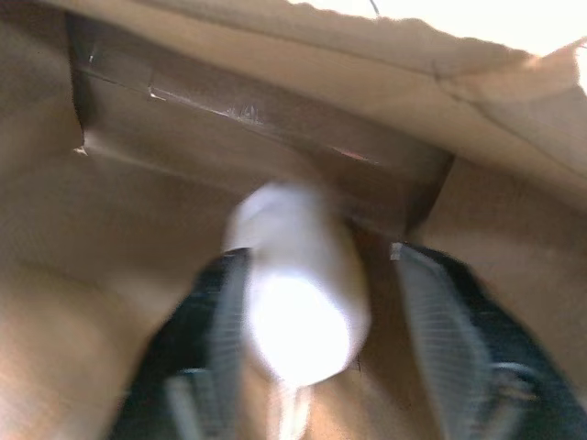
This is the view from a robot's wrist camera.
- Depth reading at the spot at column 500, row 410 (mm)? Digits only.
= 60
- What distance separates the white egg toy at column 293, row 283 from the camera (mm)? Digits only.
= 117
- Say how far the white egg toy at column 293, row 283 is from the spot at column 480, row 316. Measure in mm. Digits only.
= 60
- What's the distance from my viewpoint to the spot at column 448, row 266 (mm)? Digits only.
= 82
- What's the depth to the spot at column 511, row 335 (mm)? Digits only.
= 64
